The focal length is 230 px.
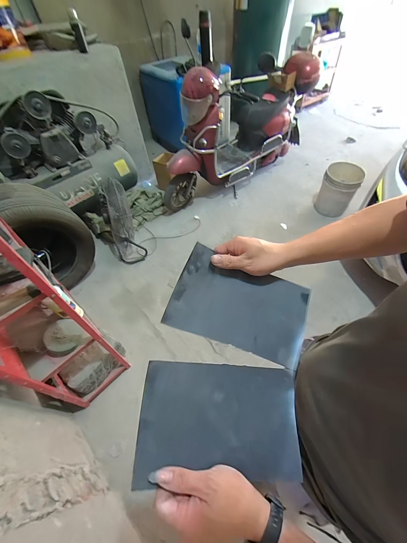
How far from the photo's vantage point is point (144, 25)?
202.7cm

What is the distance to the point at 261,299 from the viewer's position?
388 millimetres

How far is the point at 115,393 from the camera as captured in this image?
128.9 cm

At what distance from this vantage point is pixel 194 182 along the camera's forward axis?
2029 millimetres

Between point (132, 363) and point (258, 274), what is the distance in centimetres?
124.5

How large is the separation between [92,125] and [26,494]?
1926 millimetres

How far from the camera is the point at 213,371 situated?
34.2 cm

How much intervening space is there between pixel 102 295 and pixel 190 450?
1.482 m

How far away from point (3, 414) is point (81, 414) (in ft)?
1.600

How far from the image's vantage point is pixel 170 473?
280mm

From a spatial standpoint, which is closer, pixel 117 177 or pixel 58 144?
pixel 58 144

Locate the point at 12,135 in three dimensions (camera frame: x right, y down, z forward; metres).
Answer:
(-1.173, -0.836, 1.435)

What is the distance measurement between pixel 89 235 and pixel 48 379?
0.895m

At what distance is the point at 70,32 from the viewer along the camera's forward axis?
1.530m

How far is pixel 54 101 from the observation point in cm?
152.5

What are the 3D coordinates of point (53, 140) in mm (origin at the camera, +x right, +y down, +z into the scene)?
(-1000, -878, 1563)

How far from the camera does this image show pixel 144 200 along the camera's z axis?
2120 mm

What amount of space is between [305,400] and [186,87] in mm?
1663

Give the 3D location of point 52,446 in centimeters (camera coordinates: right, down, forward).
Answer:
(-58.6, 67.7, 90.6)

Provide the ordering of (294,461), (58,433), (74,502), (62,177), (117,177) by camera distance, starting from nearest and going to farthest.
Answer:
(294,461) → (74,502) → (58,433) → (62,177) → (117,177)

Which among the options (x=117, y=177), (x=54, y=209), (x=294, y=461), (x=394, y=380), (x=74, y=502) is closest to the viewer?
(x=394, y=380)

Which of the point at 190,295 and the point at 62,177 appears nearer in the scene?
the point at 190,295

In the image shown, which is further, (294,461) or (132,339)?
(132,339)
